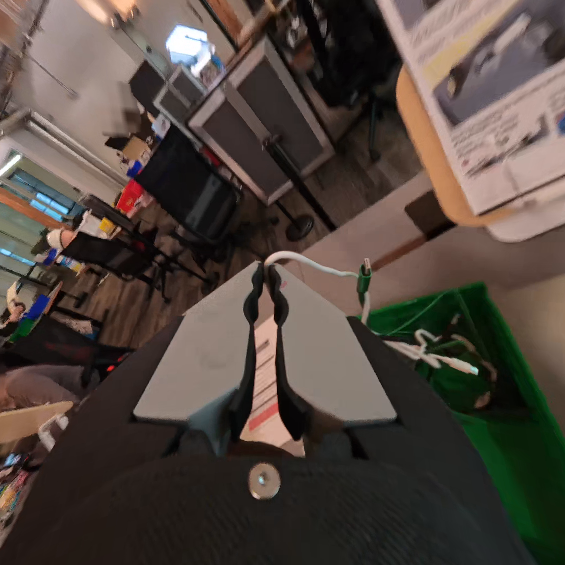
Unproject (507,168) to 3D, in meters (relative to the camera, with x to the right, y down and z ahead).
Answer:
(0.270, -0.138, 0.353)

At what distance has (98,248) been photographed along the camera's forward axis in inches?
92.14

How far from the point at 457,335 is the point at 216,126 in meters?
0.653

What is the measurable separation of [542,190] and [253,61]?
0.555 m

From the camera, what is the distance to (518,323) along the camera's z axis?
1.312ft

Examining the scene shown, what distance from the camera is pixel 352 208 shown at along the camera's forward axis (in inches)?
72.87

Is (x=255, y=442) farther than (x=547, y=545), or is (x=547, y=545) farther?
(x=255, y=442)

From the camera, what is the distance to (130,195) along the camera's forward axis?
2.514 m

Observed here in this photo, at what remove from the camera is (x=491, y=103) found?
1.087ft

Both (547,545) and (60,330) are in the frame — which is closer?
(547,545)

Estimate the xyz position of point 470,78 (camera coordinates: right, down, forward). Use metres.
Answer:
(0.208, -0.227, 0.326)

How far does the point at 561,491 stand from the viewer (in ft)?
0.990

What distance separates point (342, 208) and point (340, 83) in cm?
69.7

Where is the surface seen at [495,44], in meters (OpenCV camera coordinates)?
(0.222, -0.250, 0.310)

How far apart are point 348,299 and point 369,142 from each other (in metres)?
1.694

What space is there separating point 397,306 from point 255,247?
2.008 meters

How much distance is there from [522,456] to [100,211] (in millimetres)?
2297

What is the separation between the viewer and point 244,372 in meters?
0.074

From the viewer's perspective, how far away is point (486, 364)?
372 mm

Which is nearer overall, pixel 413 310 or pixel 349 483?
pixel 349 483

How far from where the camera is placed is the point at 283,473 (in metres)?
0.050

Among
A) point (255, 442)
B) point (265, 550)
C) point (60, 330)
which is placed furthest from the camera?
point (60, 330)

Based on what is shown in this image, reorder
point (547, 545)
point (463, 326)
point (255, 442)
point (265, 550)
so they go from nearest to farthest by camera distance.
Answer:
point (265, 550), point (547, 545), point (463, 326), point (255, 442)
